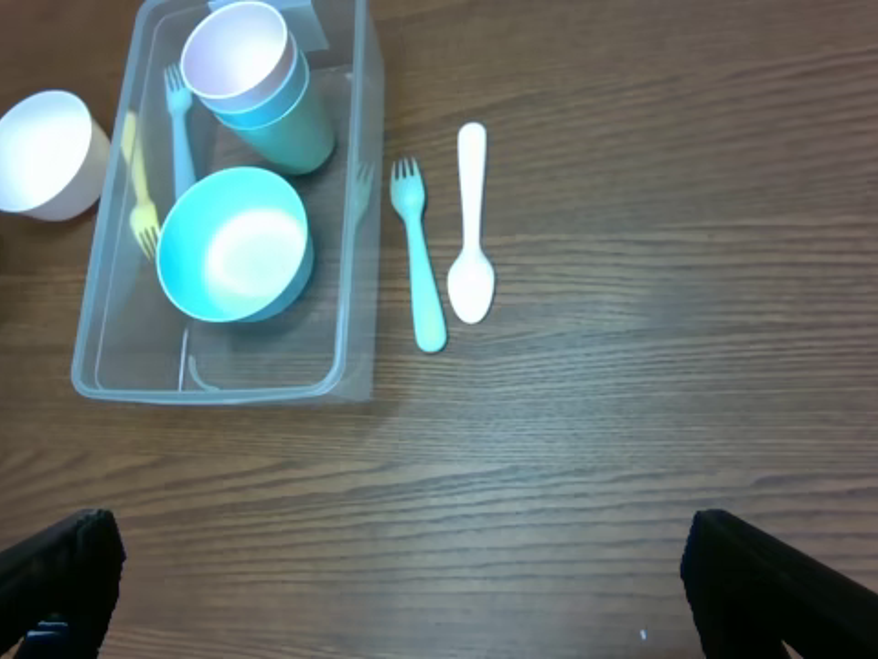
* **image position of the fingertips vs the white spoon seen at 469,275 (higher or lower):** lower
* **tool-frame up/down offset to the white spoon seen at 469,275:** down: 7.2 centimeters
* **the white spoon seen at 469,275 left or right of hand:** right
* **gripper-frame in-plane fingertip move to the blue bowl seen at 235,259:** left: 12.7 centimeters; down: 7.4 centimeters
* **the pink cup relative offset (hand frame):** left: 10.5 centimeters; up: 7.1 centimeters; forward: 35.9 centimeters
